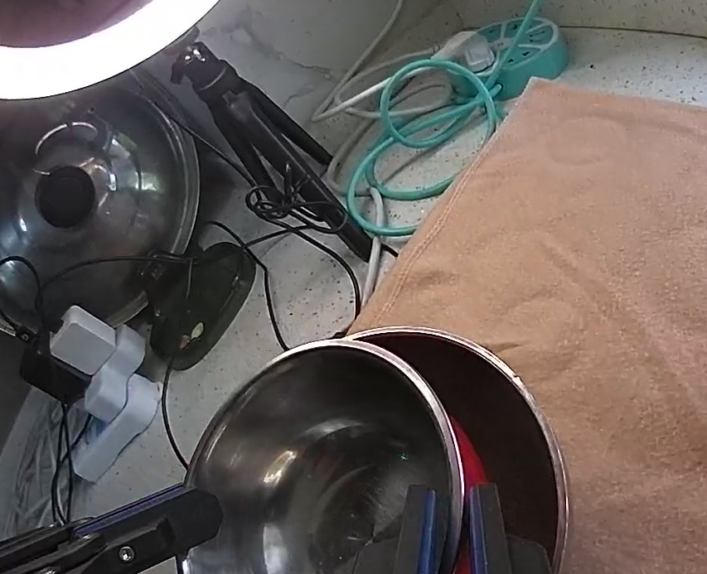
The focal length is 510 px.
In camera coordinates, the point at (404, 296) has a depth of 0.290m.
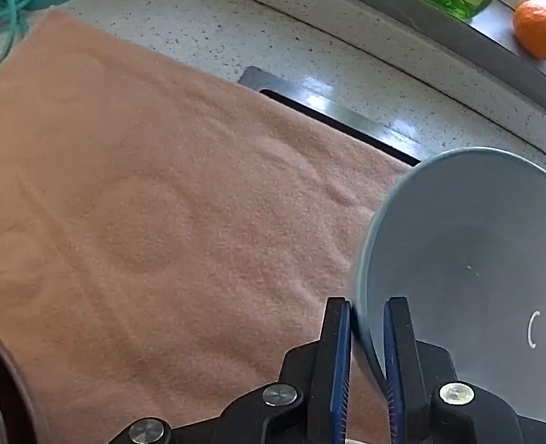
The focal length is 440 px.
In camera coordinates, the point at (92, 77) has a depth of 0.297m.
